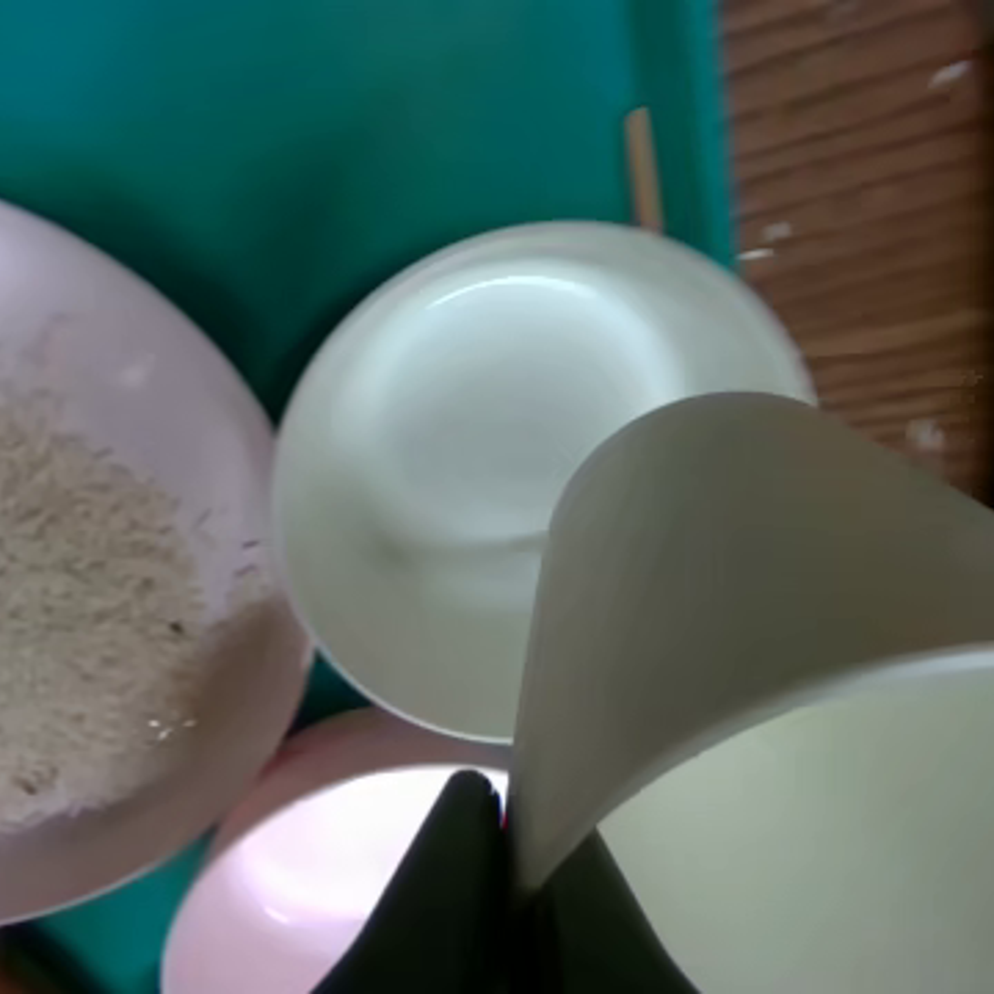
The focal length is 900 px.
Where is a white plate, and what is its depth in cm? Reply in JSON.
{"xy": [553, 327], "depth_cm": 21.9}
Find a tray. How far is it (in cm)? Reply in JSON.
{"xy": [271, 147], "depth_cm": 19.9}
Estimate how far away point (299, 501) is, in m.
0.187
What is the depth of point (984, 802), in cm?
11.2
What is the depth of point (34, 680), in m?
0.220
